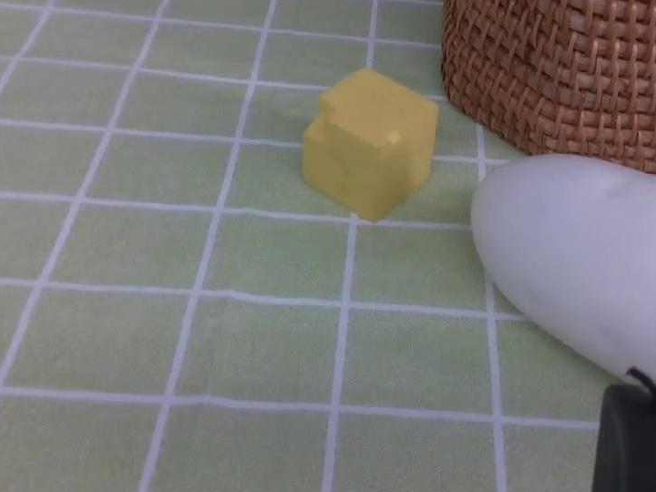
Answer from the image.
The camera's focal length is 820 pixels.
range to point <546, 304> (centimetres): 22.8
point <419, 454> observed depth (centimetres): 22.5
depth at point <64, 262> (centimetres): 27.2
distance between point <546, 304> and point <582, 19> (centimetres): 10.1
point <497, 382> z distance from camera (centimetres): 24.1
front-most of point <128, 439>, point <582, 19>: point <128, 439>
